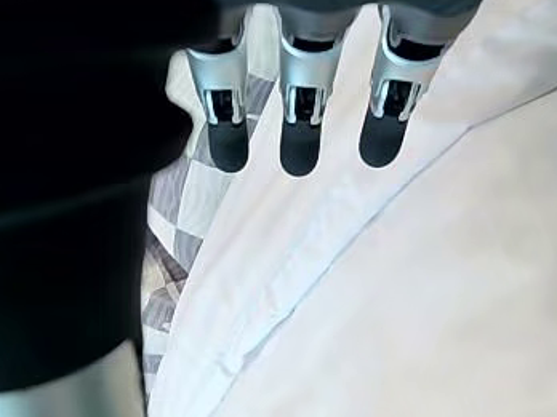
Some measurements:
What's the camera's distance to the point at x=327, y=35? (in metres) Digits only.
Answer:
0.138
Which is closest to the camera between the point at x=439, y=10 and the point at x=93, y=377?
Answer:
point at x=93, y=377
Depth reading at the point at x=200, y=72? (in metres) Digits only.
Answer:
0.152
how far apart the point at x=213, y=82 and the point at x=200, y=72
(in metres) Digits only.
Answer:
0.005
Where along the depth axis is the point at x=111, y=345, counting from the camera? (in metres) Digits only.
Answer:
0.062
What's the depth to the point at x=114, y=352? (in metres) Digits only.
Answer:
0.063
